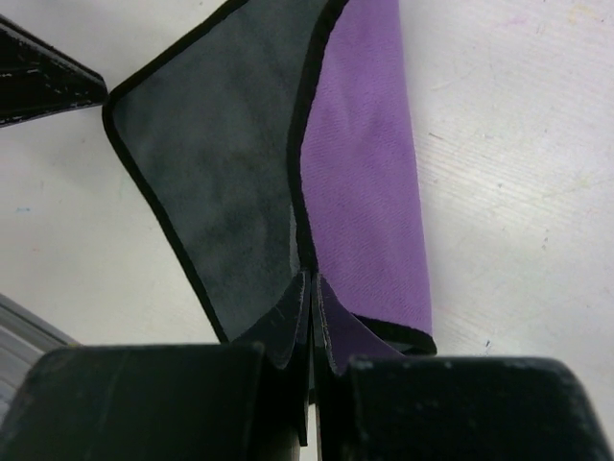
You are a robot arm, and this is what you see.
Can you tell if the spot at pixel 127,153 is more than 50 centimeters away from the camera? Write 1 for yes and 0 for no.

0

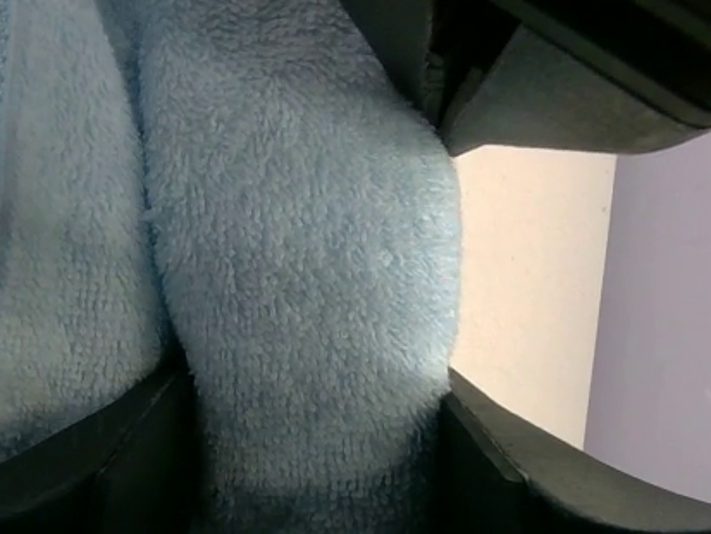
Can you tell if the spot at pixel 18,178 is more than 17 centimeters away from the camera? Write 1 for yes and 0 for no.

0

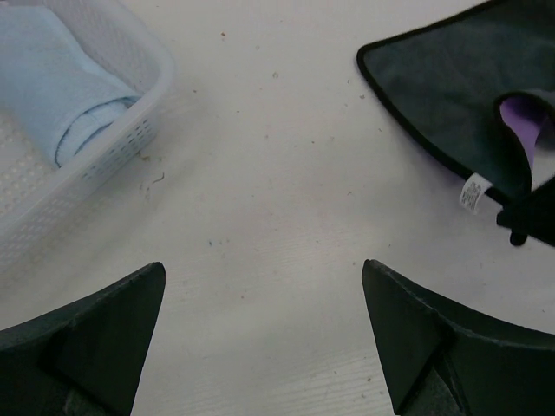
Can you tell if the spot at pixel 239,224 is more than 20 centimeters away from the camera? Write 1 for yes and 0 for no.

1

